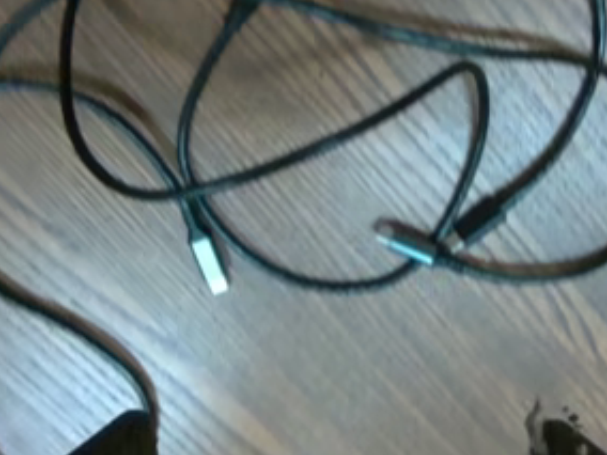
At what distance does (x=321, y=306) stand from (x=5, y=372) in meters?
0.161

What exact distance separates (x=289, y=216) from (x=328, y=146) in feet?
0.123

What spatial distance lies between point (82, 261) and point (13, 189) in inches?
1.77

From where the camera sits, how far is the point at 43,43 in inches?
11.99

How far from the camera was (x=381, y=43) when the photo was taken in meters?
0.293

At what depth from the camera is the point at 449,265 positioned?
317mm

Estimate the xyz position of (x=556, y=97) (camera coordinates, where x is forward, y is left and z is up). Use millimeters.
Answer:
(293, -110, 57)

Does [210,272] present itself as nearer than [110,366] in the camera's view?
Yes

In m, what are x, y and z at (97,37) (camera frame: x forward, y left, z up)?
(0.302, 0.088, 0.082)

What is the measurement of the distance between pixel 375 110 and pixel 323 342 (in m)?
0.114

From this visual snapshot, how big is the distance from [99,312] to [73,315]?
1.3 centimetres

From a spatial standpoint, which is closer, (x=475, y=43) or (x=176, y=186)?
(x=475, y=43)

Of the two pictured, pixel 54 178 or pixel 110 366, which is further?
pixel 110 366

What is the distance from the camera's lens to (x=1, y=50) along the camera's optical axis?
1.007ft

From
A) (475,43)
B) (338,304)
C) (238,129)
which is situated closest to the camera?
(475,43)

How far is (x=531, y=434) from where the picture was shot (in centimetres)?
34.2

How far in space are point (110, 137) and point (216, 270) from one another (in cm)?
7.6

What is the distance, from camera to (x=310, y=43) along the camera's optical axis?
0.971 feet

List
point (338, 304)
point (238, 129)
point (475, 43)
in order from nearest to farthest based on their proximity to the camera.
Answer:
point (475, 43), point (238, 129), point (338, 304)

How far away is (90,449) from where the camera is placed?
0.266 ft

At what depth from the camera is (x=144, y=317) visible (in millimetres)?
339

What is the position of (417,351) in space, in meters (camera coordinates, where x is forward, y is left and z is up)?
(0.334, -0.055, -0.059)

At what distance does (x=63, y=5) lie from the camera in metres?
0.299
